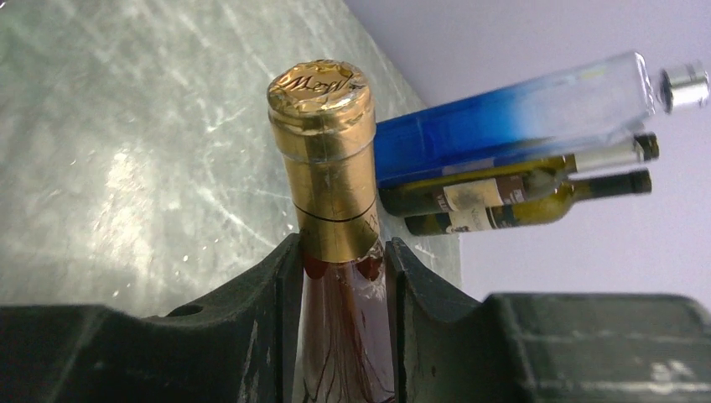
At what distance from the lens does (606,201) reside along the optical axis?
2.098ft

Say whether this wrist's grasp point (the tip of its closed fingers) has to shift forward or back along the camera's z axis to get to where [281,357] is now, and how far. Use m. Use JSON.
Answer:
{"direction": "back", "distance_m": 0.053}

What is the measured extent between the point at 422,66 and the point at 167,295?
1.761ft

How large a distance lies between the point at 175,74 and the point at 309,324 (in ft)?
0.663

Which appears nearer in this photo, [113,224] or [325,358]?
[325,358]

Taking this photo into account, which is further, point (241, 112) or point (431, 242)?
point (431, 242)

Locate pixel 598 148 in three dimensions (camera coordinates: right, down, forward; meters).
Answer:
(0.239, -0.052, 0.364)

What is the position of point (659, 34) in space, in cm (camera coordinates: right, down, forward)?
(45.5, -25.2, 55.0)

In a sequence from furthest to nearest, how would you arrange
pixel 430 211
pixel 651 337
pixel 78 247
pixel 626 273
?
1. pixel 626 273
2. pixel 430 211
3. pixel 78 247
4. pixel 651 337

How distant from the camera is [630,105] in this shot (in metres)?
0.268

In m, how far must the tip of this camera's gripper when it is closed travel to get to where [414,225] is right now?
0.383

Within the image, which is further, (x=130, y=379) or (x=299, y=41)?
(x=299, y=41)

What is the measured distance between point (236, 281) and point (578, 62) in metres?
0.698

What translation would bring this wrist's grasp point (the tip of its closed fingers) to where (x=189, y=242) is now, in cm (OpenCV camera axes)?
(-10.7, 0.9, 8.7)

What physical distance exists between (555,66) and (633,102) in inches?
15.97

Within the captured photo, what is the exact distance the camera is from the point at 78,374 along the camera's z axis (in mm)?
33

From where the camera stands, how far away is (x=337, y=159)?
109 mm

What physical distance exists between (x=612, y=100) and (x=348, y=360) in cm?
27.5

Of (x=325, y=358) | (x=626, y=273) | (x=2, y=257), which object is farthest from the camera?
(x=626, y=273)

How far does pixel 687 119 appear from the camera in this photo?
2.019 ft

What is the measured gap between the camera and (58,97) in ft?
0.609

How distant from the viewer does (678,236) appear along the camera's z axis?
1.885 ft

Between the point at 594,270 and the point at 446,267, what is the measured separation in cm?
24.9

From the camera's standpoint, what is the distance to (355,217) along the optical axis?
0.124 m

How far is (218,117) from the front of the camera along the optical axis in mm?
271

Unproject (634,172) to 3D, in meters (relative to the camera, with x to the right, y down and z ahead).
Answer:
(0.308, -0.031, 0.407)

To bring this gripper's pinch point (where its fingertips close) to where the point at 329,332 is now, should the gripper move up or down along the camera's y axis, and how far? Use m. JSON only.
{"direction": "down", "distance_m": 0.030}
